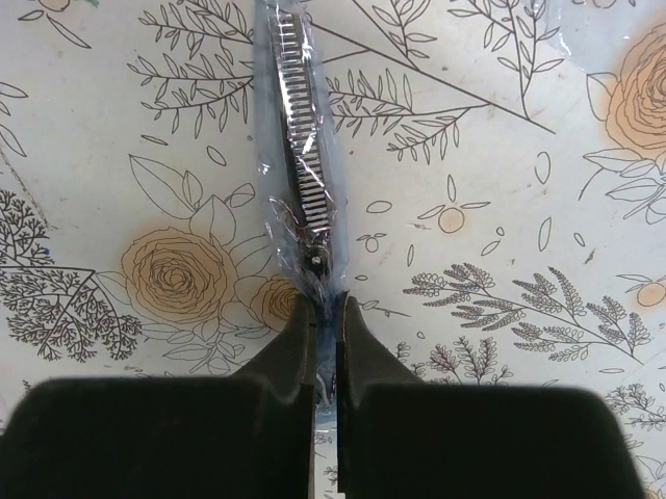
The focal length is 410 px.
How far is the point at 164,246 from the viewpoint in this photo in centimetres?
14.0

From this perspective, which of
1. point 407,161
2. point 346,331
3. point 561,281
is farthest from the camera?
point 561,281

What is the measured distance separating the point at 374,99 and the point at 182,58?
56 millimetres

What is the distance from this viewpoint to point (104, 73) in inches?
4.52

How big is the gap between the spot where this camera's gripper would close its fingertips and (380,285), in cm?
2.0

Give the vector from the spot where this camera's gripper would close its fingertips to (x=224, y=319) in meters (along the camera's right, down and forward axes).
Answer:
(-0.040, 0.006, 0.005)

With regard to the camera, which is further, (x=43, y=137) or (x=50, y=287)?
(x=50, y=287)

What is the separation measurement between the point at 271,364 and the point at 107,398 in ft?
0.177

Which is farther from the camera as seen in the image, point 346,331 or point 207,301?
point 207,301

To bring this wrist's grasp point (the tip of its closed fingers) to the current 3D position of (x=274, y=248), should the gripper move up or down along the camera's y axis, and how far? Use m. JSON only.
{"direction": "up", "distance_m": 0.021}

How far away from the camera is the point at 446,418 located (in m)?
0.032

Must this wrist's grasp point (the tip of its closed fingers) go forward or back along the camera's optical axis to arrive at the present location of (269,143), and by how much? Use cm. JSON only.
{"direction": "back", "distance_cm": 2.4}

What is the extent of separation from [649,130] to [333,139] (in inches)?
3.97

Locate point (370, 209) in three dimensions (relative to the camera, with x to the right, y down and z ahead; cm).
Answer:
(1.3, -1.5, 13.7)

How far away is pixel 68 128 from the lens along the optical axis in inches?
4.77

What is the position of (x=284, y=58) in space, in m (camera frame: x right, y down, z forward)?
(-0.014, -0.055, 0.114)

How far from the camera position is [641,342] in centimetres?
16.8

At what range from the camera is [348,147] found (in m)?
0.127

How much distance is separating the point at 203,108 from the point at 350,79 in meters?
0.044

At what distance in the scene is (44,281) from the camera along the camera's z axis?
14.3 cm

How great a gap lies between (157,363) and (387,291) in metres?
0.095

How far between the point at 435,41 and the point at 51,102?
0.112 meters

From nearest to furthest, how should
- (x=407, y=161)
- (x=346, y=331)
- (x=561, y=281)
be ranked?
1. (x=346, y=331)
2. (x=407, y=161)
3. (x=561, y=281)

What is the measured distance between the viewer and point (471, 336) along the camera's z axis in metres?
0.162

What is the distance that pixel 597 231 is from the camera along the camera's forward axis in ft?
0.472

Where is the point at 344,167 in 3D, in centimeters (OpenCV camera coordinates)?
(0.4, -2.7, 13.0)

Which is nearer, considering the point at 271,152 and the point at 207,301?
the point at 271,152
